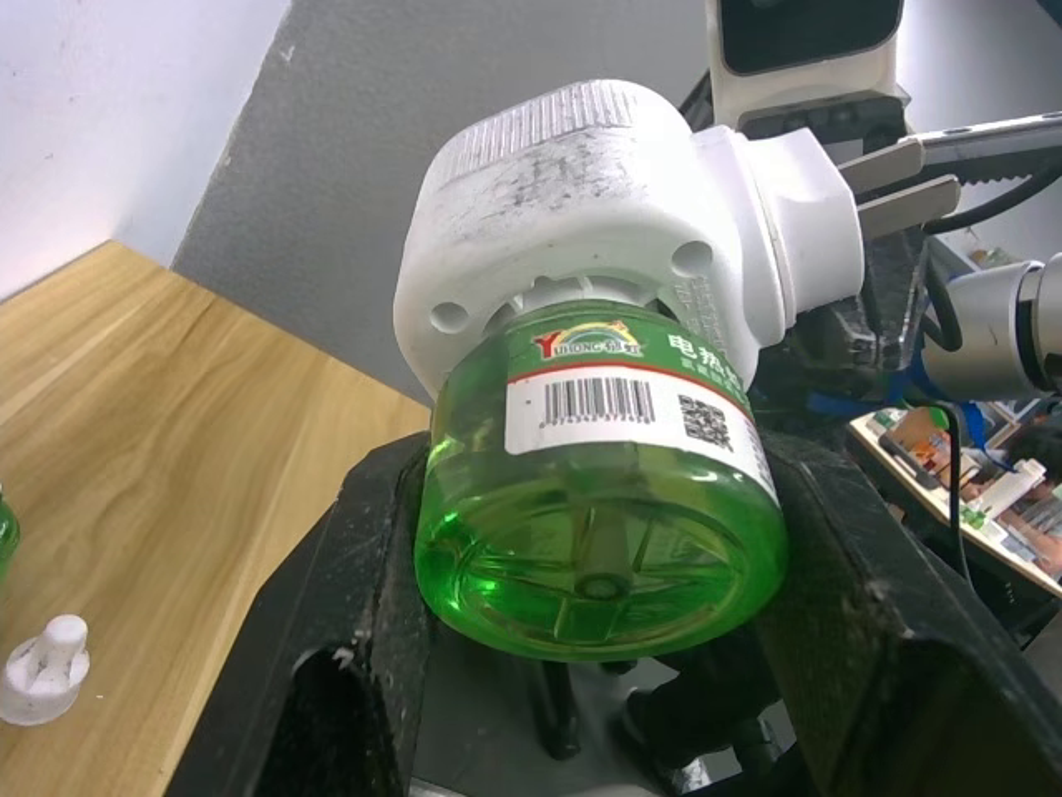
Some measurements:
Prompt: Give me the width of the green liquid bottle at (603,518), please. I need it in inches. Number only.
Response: 1.4

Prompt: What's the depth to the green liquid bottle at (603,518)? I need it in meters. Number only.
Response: 0.065

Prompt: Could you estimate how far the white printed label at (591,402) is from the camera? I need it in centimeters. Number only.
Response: 6.7

